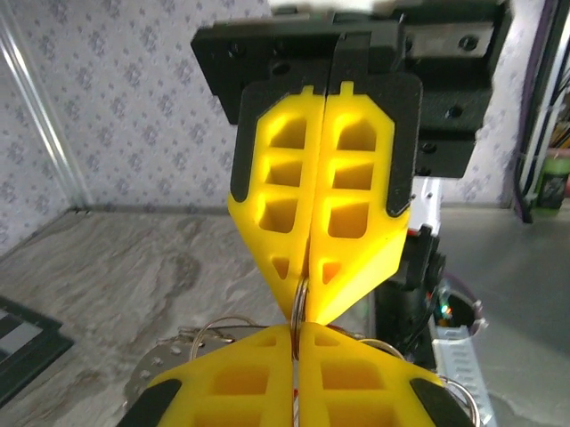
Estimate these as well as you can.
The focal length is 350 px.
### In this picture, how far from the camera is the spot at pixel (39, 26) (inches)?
Maybe 27.5 inches.

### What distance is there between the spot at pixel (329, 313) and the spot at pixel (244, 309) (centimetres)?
It comes to 45.4 centimetres.

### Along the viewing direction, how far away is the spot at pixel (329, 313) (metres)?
Roughly 0.094 metres from the viewpoint.

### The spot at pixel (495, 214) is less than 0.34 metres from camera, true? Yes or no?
no

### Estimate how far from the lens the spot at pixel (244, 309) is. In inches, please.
It's roughly 20.7 inches from the lens.

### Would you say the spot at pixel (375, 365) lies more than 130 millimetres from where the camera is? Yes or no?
no

